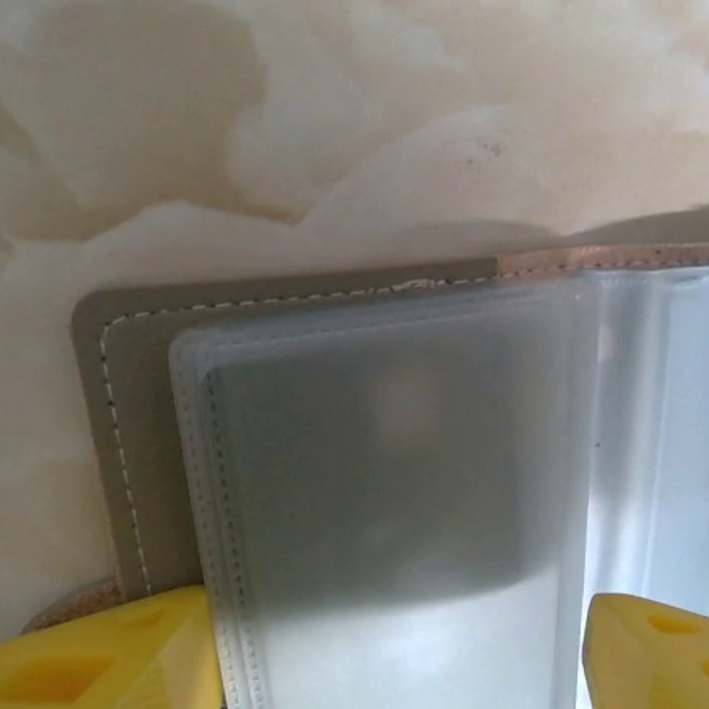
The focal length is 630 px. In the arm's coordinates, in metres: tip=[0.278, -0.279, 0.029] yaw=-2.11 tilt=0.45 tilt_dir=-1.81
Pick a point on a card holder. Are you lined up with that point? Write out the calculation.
Card holder: at (411, 465)
Spot straight below the gripper: (390, 594)
Error right in the image ≈ 0.003 m
Error up in the image ≈ 0.022 m
Image right, in the arm's axes = (cos(yaw), sin(yaw)) = (cos(-2.11), sin(-2.11)) = (-0.513, -0.858)
Image up, in the arm's axes = (-sin(yaw), cos(yaw)) = (0.858, -0.513)
Move = error right × image right + error up × image up = 0.003 × (-0.513, -0.858) + 0.022 × (0.858, -0.513) = (0.017, -0.014) m
New position = tip + move = (0.278, -0.279) + (0.017, -0.014) = (0.295, -0.293) m
Length of the move = √(0.017² + (-0.014)²) = 0.022 m
Lined up (within 0.02 m)? 0.022 ≥ 0.02, so no
